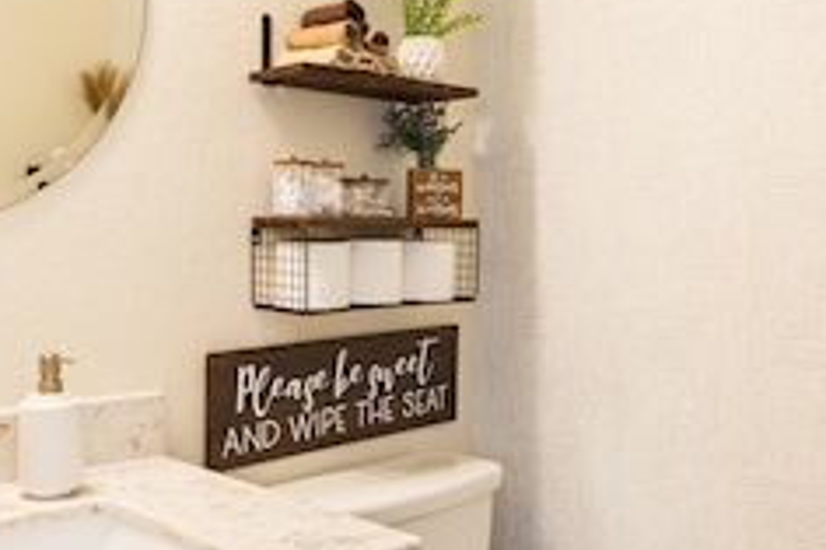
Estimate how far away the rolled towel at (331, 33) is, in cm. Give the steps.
Edges: (285, 38), (366, 31)
Actual span ~ 13.9 cm
Span in the image = sqrt((366 - 285)**2 + (38 - 31)**2) = 81 px
Focal length ~ 890 px
Distance = focal length * actual span / span in the image = 890 * 13.9 / 81 = 152.7 cm
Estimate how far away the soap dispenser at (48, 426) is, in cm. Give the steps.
Edges: (45, 353), (51, 500)
Actual span ~ 20.0 cm
Span in the image = sqrt((51 - 45)**2 + (500 - 353)**2) = 147 px
Distance = focal length * actual span / span in the image = 890 * 20.0 / 147 = 121.1 cm
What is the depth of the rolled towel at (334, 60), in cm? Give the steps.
Edges: (278, 57), (395, 63)
Actual span ~ 20.0 cm
Span in the image = sqrt((395 - 278)**2 + (63 - 57)**2) = 117 px
Distance = focal length * actual span / span in the image = 890 * 20.0 / 117 = 152.1 cm
